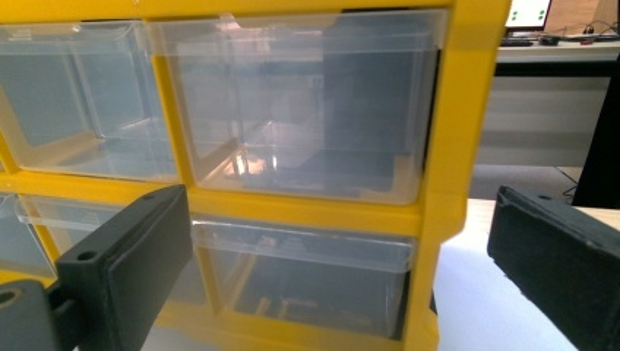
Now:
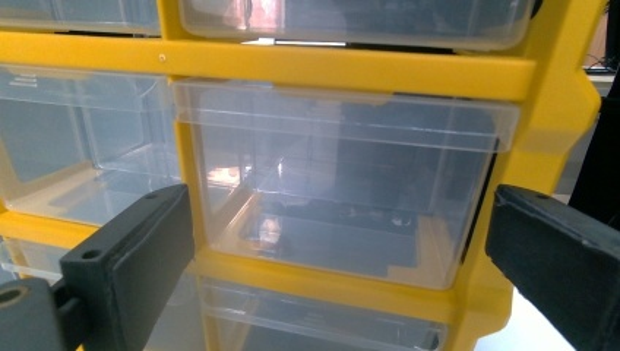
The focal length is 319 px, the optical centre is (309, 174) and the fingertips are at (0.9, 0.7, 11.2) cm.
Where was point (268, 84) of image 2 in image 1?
[229, 15]
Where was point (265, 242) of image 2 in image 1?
[250, 178]
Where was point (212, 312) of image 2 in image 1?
[204, 243]
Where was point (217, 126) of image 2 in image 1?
[191, 57]
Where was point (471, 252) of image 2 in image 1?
[427, 163]
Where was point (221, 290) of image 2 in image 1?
[211, 224]
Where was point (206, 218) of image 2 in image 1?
[193, 159]
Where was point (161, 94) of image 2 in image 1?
[138, 35]
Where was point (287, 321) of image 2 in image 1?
[272, 246]
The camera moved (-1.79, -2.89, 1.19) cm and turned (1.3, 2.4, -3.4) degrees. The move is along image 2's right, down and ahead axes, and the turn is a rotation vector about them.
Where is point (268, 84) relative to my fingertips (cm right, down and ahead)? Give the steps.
Match in image 1: (229, 15)
Lens distortion: small
With the camera's turn undone = (229, 15) rotated by (-1.3, -2.4, 3.4) degrees = (225, 17)
Disparity in y = 17 - 84 = -67 px
Pixels from centre = 17 - 174 = -157 px
Depth = (focal length * move down - pixels from centre * move ahead) / disparity = (319 * (-2.89) - (-157) * 1.19) / (-67) = (-921.91 - (-186.83)) / (-67) = -735.08 / (-67) = 11.0 cm
Right of the camera = (x - centre x) * depth / focal length = (268 - 309) * 11.0 / 319 = -1.4 cm
Down from the camera = (y - centre y) * depth / focal length = (84 - 174) * 11.0 / 319 = -3.1 cm
Offset = (right, down, depth) - fingertips = (-1.4, -3.1, 11.0) - (0.9, 0.7, 11.2) = (-2.3, -3.8, -0.2) cm
Would closing now pinch that exact spot? no
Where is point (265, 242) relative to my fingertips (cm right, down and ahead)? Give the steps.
Match in image 1: (250, 178)
Lens distortion: small
With the camera's turn undone = (250, 178) rotated by (-1.3, -2.4, 3.4) degrees = (236, 181)
Disparity in y = 181 - 242 = -61 px
Pixels from centre = 181 - 174 = 7 px
Depth = (focal length * move down - pixels from centre * move ahead) / disparity = (319 * (-2.89) - 7 * 1.19) / (-61) = (-921.91 - 8.33) / (-61) = -930.24 / (-61) = 15.2 cm
Right of the camera = (x - centre x) * depth / focal length = (265 - 309) * 15.2 / 319 = -2.1 cm
Down from the camera = (y - centre y) * depth / focal length = (242 - 174) * 15.2 / 319 = 3.2 cm
Offset = (right, down, depth) - fingertips = (-2.1, 3.2, 15.2) - (0.9, 0.7, 11.2) = (-3.0, 2.5, 4.0) cm
Would closing now pinch that exact spot? no
